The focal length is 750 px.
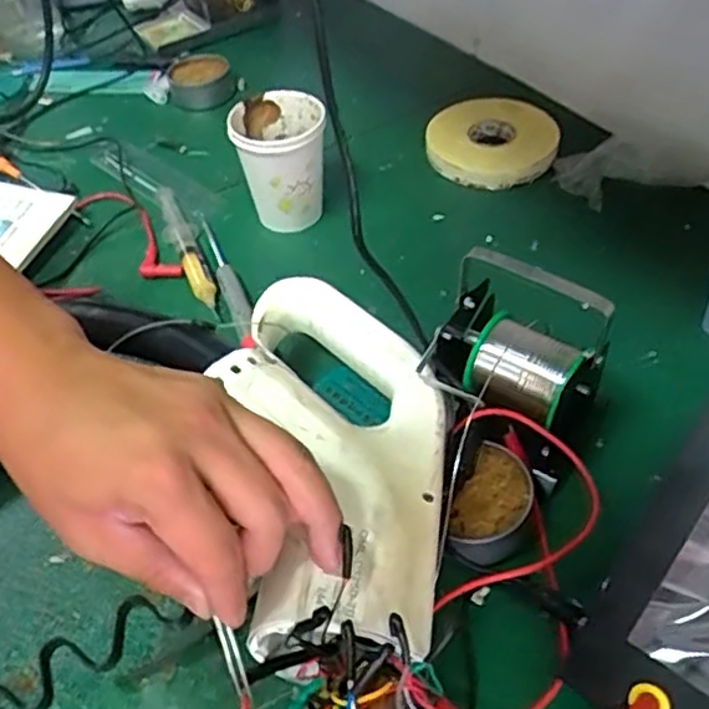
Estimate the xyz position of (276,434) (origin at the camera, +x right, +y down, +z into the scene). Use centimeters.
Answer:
(-3.2, 3.3, 30.5)

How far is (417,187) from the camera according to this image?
661mm

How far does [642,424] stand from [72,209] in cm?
48.4

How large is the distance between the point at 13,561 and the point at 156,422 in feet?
0.709

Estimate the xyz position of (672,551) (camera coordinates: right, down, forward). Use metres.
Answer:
(0.131, 0.082, 0.310)

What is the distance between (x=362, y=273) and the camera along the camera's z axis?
578 mm

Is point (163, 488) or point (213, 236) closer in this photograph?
point (163, 488)

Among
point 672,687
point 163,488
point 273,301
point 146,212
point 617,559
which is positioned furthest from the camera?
point 146,212

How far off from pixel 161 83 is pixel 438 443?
0.579 metres

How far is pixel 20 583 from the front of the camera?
0.419 m

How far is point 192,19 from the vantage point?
90.9 cm

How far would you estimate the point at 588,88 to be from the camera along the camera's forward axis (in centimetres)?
70.2

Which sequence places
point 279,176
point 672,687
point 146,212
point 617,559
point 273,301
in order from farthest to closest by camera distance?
1. point 146,212
2. point 279,176
3. point 273,301
4. point 617,559
5. point 672,687

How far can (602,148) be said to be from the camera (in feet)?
2.067

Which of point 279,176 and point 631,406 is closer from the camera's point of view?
point 631,406

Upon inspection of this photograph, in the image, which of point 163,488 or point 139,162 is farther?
point 139,162

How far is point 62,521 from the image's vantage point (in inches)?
11.39

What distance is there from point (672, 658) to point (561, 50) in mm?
558

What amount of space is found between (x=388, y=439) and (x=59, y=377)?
0.164m

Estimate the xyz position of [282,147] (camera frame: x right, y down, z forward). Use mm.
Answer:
(-54, -155, 562)

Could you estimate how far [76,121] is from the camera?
781 millimetres

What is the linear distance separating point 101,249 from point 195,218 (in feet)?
0.284

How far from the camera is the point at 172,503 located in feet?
0.884
